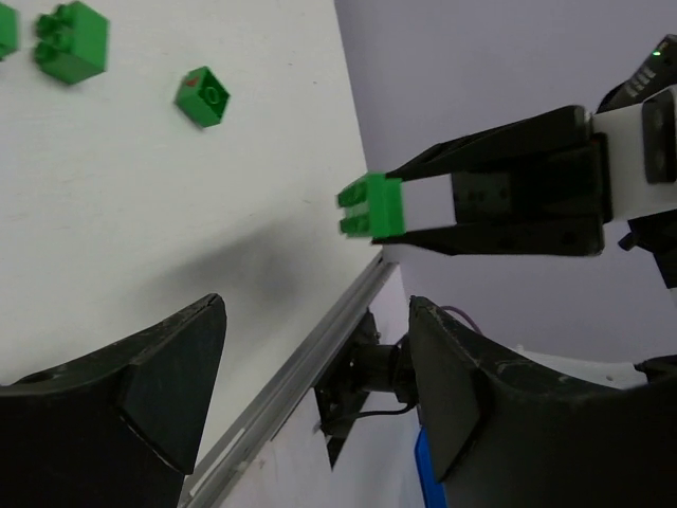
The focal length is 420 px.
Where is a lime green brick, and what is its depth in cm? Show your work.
Pixel: (203, 97)
Endpoints: (186, 114), (219, 81)
Span in pixels = sqrt((219 - 186)^2 + (114 - 81)^2) = 47 px
True span ≈ 3.9 cm
Distance = focal length * true span / span in pixels = 420 * 3.9 / 47 = 34.9 cm
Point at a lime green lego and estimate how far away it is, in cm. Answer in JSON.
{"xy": [71, 50], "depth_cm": 21.7}
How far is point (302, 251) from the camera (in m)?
0.484
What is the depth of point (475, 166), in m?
0.244
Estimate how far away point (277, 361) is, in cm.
42.2
